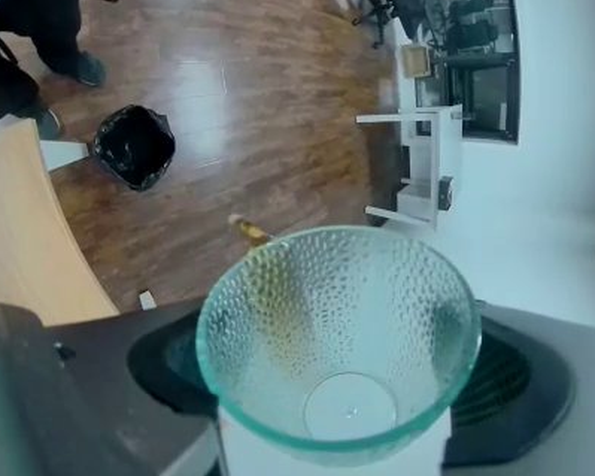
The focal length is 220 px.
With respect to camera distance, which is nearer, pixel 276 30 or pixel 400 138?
pixel 276 30

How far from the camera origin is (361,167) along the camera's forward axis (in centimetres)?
192.4

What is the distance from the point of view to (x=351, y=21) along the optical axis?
131.5cm

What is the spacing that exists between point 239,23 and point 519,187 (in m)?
2.84

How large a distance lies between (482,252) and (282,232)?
1.70m

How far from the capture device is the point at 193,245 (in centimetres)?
116.5

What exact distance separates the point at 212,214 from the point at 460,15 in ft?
10.32

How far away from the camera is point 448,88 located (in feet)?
6.17

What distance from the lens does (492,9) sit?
1.00 meters

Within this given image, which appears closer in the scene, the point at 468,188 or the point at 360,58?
the point at 360,58

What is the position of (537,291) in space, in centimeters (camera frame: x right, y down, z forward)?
(162.1, 49.2, 108.2)

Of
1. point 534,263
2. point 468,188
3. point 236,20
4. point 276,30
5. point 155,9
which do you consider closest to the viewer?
point 155,9

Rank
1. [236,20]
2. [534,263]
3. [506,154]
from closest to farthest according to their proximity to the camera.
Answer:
[236,20], [534,263], [506,154]

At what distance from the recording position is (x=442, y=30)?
1.55m

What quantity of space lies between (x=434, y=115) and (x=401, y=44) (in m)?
1.53

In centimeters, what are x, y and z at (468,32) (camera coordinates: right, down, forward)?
(182.1, -217.0, 134.3)

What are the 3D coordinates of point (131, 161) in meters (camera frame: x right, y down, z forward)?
(-0.710, -0.280, 0.836)

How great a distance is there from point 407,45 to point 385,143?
4.112 feet

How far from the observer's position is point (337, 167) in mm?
1715

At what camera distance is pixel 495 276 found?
1.35 m

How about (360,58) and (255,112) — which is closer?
(255,112)

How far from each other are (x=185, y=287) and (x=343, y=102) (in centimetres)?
167.2

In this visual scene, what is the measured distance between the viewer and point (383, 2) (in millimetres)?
1349
